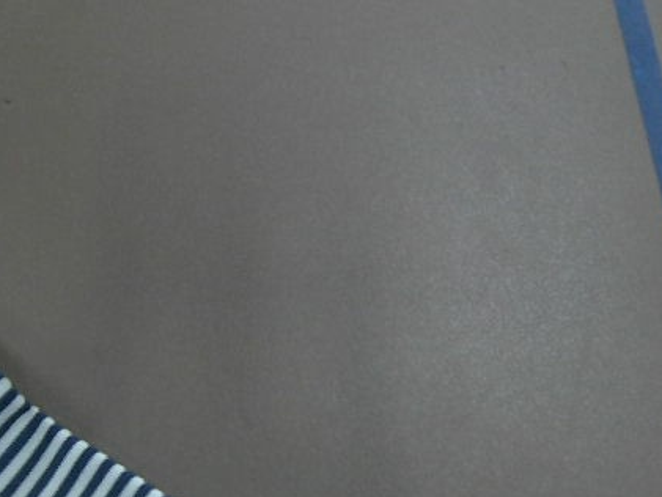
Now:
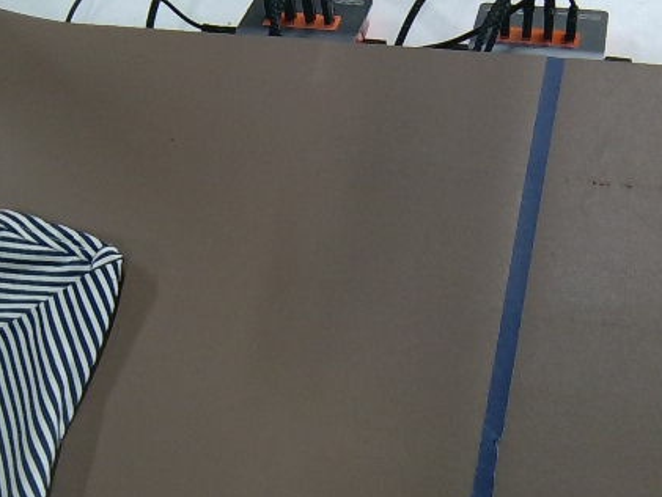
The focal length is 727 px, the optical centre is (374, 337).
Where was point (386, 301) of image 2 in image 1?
[464, 289]
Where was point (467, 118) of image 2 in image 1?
[504, 5]
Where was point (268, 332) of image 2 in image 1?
[257, 387]
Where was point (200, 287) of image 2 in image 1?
[105, 332]
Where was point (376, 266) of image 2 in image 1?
[428, 237]
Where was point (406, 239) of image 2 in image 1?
[466, 186]
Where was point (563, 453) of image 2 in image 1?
out of view
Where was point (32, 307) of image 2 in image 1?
out of view
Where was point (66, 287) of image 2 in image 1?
out of view
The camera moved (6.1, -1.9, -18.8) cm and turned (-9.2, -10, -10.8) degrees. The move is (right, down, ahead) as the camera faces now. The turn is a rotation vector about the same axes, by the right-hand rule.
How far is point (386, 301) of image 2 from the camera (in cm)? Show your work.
Match in image 1: (464, 289)
Lens distortion: small
Corrected for the turn = (464, 289) rotated by (9.2, 10, 10.8) degrees = (620, 197)
Disparity in x = 620 − 386 = 234 px
Pixels from centre = 620 − 374 = 246 px
Depth = (focal length × move right − pixels from centre × move ahead) / disparity = (727 × 6.1 − 246 × (-18.8)) / 234 = (4434.7 − (-4624.8)) / 234 = 9059.5 / 234 = 38.7 cm
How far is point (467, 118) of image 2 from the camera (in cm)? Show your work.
Match in image 1: (504, 5)
Lens distortion: small
Corrected for the turn = (504, 5) rotated by (9.2, 10, 10.8) degrees = (743, -125)
Disparity in x = 743 − 467 = 276 px
Pixels from centre = 743 − 374 = 369 px
Depth = (focal length × move right − pixels from centre × move ahead) / disparity = (727 × 6.1 − 369 × (-18.8)) / 276 = (4434.7 − (-6937.2)) / 276 = 11371.9 / 276 = 41.2 cm
